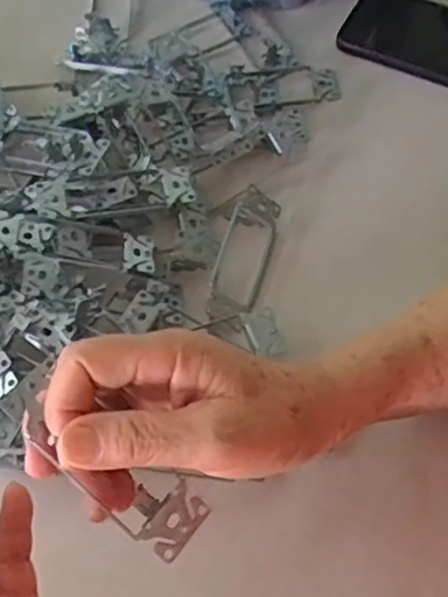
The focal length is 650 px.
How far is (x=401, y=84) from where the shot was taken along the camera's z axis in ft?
1.740

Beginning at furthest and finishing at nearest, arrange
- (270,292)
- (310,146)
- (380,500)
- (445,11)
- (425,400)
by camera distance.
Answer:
(445,11), (310,146), (270,292), (380,500), (425,400)

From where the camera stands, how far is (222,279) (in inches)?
17.70

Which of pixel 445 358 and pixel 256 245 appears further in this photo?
pixel 256 245

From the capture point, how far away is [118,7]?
591mm

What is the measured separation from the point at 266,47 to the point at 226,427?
372mm

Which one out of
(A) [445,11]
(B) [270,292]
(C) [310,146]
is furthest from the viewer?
(A) [445,11]

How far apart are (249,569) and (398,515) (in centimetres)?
9.6

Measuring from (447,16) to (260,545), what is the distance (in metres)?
0.480

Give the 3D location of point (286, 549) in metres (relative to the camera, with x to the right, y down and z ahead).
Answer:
(0.037, 0.147, 0.374)

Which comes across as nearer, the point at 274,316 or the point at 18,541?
the point at 18,541

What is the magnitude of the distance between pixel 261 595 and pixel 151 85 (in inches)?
14.37

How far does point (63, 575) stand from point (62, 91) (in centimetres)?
36.0

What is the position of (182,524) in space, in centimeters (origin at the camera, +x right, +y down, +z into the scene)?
(-1.9, 10.6, 30.1)

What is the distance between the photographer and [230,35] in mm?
586

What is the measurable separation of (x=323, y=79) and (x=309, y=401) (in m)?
0.336

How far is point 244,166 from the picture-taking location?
1.647 ft

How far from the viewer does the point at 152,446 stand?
27.1 centimetres

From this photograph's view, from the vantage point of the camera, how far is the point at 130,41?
1.882 ft

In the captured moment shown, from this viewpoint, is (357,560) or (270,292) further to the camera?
(270,292)

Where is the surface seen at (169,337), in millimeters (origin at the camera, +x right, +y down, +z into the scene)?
(-24, 18, 292)

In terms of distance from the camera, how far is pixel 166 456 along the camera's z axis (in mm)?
273

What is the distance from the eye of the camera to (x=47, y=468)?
0.294 metres
